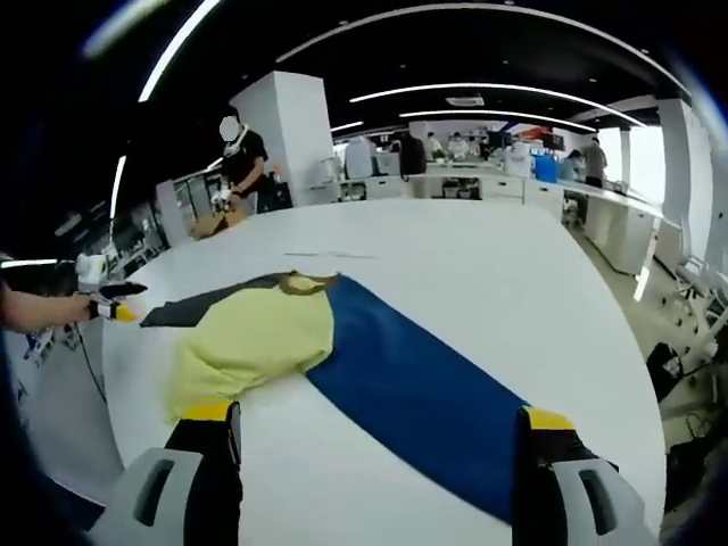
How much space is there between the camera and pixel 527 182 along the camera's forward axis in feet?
5.312

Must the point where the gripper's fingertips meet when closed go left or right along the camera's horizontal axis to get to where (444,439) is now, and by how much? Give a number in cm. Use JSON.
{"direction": "right", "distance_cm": 4.3}

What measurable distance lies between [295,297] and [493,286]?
0.312 meters

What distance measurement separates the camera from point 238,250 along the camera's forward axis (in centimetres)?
73.2

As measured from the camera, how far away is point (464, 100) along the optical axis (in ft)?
12.742

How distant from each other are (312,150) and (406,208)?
270.4 cm

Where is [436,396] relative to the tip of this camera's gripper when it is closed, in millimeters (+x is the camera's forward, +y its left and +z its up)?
(65, -43, -33)

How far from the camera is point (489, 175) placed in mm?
1786

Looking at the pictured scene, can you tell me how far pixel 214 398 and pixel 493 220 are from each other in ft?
2.442

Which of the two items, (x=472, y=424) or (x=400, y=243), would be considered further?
(x=400, y=243)

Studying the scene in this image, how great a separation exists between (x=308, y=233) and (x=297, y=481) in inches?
27.32

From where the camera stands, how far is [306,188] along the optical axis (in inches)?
110.83

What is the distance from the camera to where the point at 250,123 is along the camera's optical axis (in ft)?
7.729

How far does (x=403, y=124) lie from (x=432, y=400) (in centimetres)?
616.6

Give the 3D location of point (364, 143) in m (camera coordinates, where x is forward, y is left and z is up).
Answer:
(2.149, 0.093, 1.564)

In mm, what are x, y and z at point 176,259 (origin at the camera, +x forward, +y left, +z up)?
(913, 995, 177)

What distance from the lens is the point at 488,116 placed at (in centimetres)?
386.8

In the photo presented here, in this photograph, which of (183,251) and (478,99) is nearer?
(183,251)

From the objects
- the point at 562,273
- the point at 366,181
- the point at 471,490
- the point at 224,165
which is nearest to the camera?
the point at 471,490

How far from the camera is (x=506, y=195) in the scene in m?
1.790

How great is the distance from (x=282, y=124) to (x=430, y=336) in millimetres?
3161

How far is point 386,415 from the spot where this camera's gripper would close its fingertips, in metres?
0.074

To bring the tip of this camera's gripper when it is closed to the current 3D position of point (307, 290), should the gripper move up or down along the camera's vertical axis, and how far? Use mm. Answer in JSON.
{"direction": "up", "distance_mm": 62}

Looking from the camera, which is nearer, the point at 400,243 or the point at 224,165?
the point at 400,243

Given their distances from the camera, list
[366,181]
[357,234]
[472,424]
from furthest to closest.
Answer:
[366,181], [357,234], [472,424]

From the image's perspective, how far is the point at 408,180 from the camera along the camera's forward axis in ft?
7.109

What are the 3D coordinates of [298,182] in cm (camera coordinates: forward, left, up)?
(269.1, 94.0, 140.8)
